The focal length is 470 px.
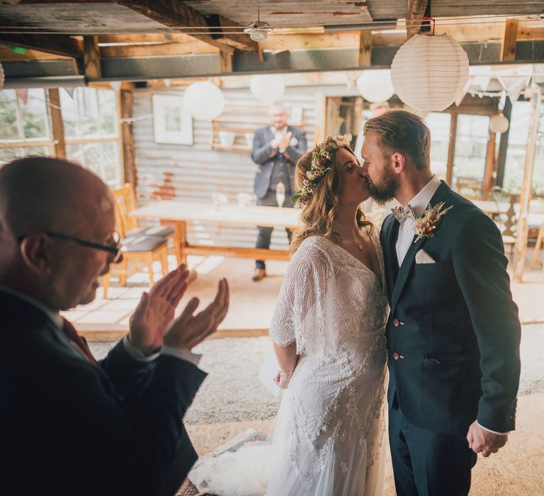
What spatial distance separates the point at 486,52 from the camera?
4.05m

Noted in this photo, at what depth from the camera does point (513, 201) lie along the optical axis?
7168 millimetres

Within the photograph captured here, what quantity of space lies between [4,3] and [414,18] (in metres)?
2.56

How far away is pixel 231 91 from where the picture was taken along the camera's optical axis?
7.48m

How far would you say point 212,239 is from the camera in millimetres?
8047

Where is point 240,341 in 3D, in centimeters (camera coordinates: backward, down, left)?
(-456, 90, 30)

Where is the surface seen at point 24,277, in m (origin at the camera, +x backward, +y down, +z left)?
(-0.89, 0.06, 0.47)

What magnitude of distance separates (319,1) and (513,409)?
2.42 meters

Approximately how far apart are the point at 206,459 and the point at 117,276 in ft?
13.4

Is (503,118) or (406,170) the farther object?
(503,118)

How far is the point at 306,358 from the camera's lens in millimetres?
1938

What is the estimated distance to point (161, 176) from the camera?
808 centimetres

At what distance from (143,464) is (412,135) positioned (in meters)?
1.44

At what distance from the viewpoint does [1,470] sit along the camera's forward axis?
81cm

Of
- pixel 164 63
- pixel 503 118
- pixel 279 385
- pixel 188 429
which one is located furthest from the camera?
pixel 503 118

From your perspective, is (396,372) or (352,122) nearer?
(396,372)

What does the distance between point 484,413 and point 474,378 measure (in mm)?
173

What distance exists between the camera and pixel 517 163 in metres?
8.73

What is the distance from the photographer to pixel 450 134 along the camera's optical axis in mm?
8562

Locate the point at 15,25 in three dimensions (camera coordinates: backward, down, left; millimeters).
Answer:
(-3629, -1698, 1963)

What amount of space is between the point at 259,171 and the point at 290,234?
3.03ft

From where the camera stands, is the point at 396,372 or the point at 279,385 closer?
the point at 396,372

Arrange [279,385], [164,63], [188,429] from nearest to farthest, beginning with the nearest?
[279,385]
[188,429]
[164,63]
